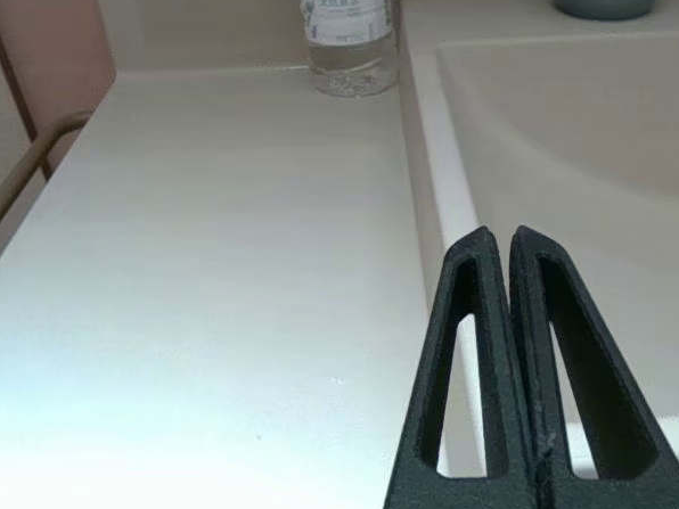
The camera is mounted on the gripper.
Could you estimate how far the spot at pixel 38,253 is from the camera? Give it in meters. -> ~0.419 meters
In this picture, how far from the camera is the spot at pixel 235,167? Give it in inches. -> ~18.9 inches
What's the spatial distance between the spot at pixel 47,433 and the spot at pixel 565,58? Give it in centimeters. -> ~36.8 centimeters
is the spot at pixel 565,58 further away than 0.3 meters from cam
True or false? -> true
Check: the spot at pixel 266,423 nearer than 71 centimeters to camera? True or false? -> true
